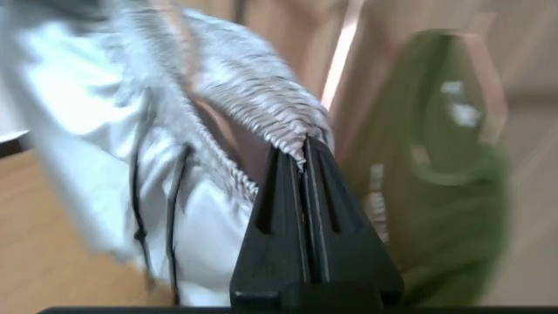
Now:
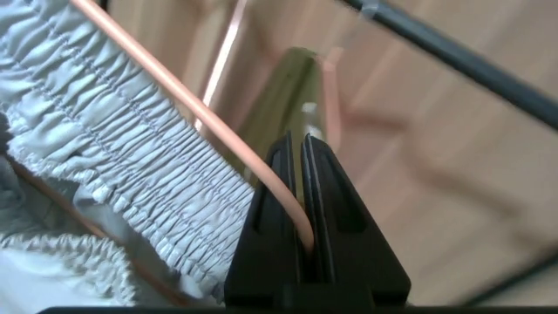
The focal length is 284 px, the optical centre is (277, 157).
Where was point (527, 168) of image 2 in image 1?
out of view
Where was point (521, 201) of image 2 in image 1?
out of view
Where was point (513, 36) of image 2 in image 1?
out of view
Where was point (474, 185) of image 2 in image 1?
out of view
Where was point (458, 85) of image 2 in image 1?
out of view
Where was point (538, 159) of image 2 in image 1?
out of view
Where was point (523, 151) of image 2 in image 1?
out of view
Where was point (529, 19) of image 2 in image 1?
out of view
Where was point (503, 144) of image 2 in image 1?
out of view
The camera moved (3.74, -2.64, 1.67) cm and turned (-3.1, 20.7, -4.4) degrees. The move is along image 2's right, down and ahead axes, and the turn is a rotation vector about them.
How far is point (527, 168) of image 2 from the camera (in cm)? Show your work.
Match in image 1: out of view, so can't triangulate
Depth ≈ 38.4 cm
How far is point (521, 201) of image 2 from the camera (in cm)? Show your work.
Match in image 1: out of view, so can't triangulate
Depth ≈ 40.6 cm
